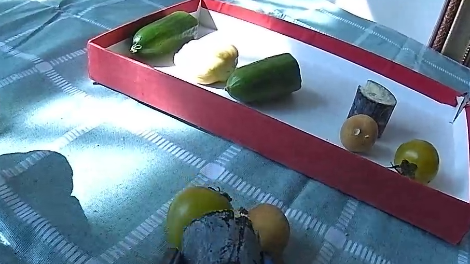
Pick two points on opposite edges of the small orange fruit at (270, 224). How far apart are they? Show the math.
Actual size ≈ 2.7 cm
Endpoints: (261, 203), (283, 252)
Apparent size = √((283 − 261)² + (252 − 203)²) = 54 px
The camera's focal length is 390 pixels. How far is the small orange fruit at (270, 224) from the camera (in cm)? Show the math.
Distance from the camera = focal length × actual size / apparent size = 390 × 2.7 / 54 = 19.5 cm
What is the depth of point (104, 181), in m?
0.228
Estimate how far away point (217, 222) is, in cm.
13.8
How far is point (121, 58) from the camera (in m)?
0.274
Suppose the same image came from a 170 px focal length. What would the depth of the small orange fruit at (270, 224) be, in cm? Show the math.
Distance from the camera = focal length × actual size / apparent size = 170 × 2.7 / 54 = 8.5 cm
